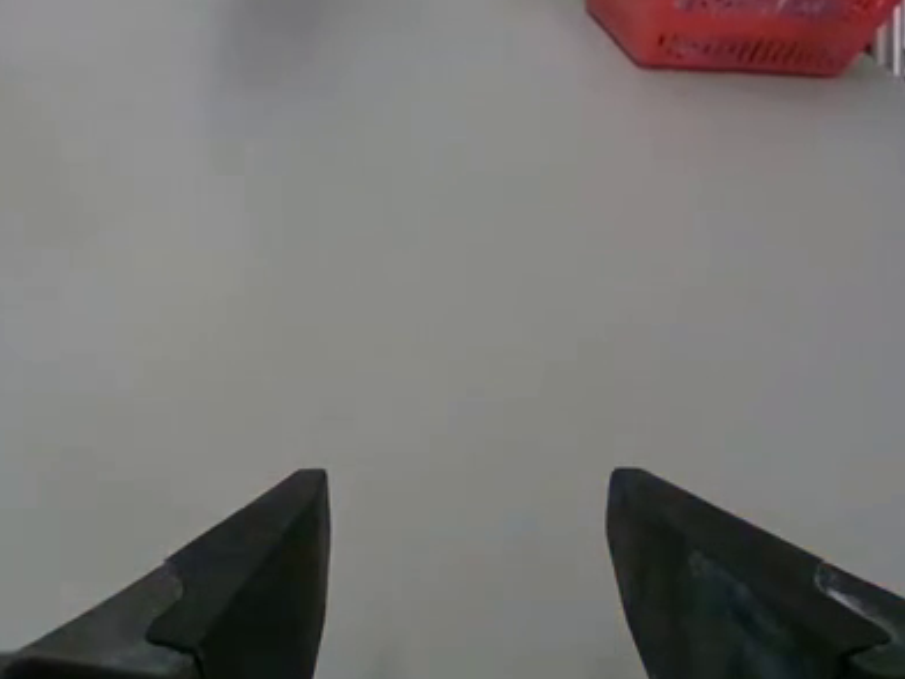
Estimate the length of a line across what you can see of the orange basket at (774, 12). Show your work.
True size ≈ 15.1 cm
Edges: (592, 15), (889, 15)
Apparent size = 889 - 592 = 297 px
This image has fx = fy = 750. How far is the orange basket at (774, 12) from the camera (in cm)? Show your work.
Depth = focal length · true size / apparent size = 750 · 15.1 / 297 = 38.1 cm
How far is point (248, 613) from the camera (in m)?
0.069
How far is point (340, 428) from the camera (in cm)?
19.7
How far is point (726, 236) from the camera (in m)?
0.285
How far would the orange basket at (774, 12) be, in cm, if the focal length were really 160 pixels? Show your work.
Depth = focal length · true size / apparent size = 160 · 15.1 / 297 = 8.1 cm
